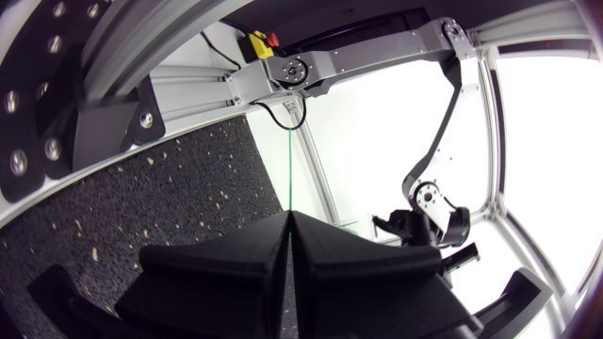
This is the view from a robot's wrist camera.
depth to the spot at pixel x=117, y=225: 12 centimeters
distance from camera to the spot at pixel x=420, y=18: 203 centimeters
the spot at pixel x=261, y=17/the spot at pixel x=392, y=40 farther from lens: the spot at pixel x=261, y=17
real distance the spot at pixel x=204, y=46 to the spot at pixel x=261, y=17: 230 centimeters
